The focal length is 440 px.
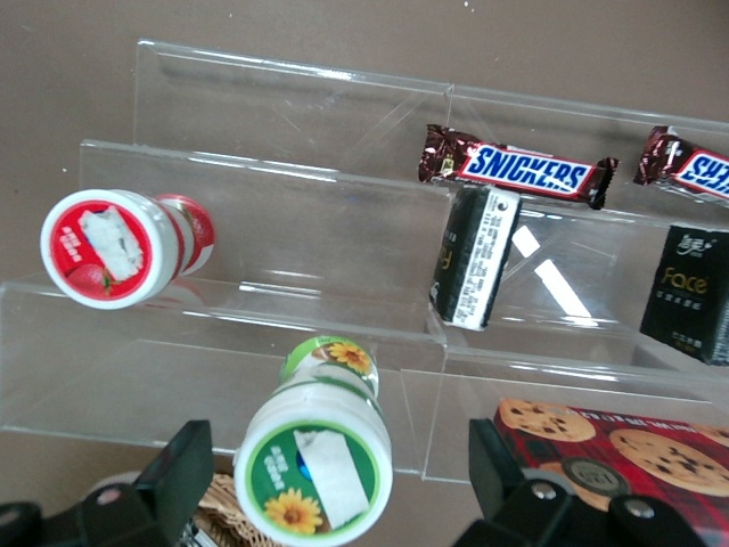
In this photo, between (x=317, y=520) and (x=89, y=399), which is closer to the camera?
(x=317, y=520)

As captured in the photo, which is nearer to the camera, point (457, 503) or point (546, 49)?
point (546, 49)

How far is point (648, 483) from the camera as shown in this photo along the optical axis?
0.172m

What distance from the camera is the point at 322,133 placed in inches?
14.00

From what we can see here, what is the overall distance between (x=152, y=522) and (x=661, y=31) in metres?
0.455

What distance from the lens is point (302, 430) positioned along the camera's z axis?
14.7 cm

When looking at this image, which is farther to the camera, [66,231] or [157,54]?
[157,54]

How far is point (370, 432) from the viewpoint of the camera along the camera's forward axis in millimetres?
148

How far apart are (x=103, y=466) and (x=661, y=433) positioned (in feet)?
1.446

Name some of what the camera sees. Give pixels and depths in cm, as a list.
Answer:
- green gum [316, 465]: 14.7 cm

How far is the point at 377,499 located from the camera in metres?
0.150

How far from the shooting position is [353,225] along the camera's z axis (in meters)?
0.367

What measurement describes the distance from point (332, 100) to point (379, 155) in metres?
0.058

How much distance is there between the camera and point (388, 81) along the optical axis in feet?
1.151

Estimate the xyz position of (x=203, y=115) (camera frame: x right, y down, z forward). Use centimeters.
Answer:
(-13.4, -12.8, 35.1)

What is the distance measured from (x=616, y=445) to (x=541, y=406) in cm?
4.0

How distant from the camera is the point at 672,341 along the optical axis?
266 millimetres

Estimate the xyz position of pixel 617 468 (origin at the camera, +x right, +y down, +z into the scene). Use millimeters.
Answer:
(103, 81, 180)
